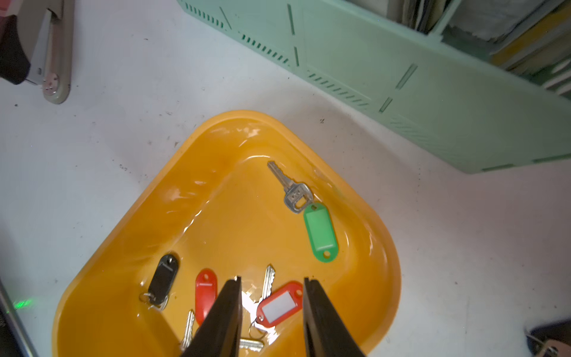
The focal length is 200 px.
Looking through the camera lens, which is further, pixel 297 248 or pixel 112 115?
pixel 112 115

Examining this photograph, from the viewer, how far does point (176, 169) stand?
6.37 inches

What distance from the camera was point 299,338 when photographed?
174mm

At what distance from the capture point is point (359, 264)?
0.165 meters

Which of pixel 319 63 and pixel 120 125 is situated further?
pixel 120 125

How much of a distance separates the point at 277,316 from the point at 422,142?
0.187 meters

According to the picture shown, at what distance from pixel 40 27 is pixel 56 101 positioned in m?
0.082

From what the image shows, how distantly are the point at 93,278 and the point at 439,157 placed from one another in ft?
0.997

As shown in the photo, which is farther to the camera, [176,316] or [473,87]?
[176,316]

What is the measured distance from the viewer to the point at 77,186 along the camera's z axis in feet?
0.825

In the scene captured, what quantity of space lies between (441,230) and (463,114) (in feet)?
0.293

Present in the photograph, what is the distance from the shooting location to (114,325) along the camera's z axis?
0.189 m

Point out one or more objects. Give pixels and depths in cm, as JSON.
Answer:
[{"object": "glossy yellow storage box", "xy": [216, 216], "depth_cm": 20.5}]

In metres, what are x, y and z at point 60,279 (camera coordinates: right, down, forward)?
(-0.264, 0.116, 0.245)

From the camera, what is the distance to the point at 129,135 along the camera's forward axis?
0.786 feet

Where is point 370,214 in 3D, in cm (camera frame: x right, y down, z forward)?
(5.5, 1.9, 11.6)

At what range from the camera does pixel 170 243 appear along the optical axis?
0.211 meters

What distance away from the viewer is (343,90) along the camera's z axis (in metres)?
0.174
